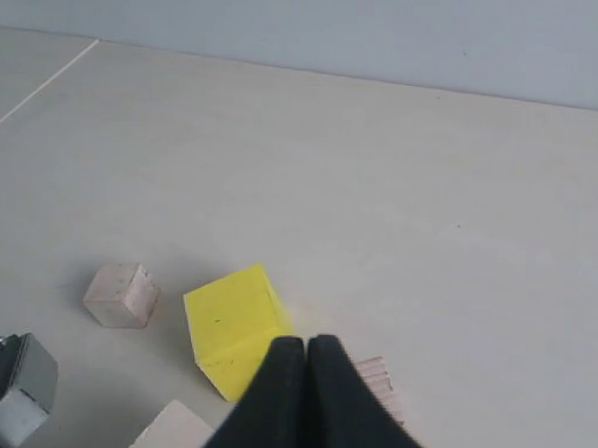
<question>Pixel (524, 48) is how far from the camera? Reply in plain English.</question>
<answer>The depth at pixel (524, 48) is 20.4 inches.</answer>
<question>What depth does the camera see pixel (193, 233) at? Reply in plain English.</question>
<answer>In this image, the depth of pixel (193, 233) is roughly 22.0 inches.</answer>
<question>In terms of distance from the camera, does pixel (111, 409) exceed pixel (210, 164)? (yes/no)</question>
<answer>No.</answer>
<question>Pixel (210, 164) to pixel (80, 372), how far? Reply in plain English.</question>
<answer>Straight-line distance, pixel (210, 164) to pixel (80, 372): 9.9 inches.</answer>
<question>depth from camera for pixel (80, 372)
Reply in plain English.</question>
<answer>Pixel (80, 372) is at a depth of 19.0 inches.</answer>
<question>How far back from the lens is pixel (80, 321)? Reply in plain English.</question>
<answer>The distance from the camera to pixel (80, 321) is 20.6 inches.</answer>
